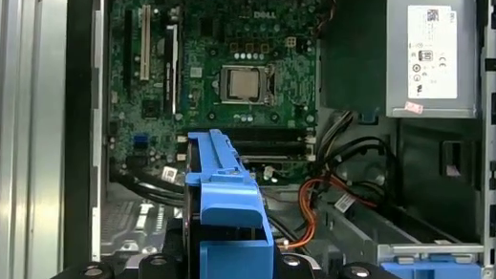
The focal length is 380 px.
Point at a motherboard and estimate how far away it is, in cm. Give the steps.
Position in the image: (203, 59)
Edge pixels: (111, 73), (316, 80)
Span in the image = √((316 - 111)² + (80 - 73)²) = 205 px
Physical span ≈ 24.2 cm
Distance = focal length · physical span / span in the image = 380 · 24.2 / 205 = 44.9 cm
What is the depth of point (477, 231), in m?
0.324
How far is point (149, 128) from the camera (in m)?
0.442
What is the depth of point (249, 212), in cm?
10.8
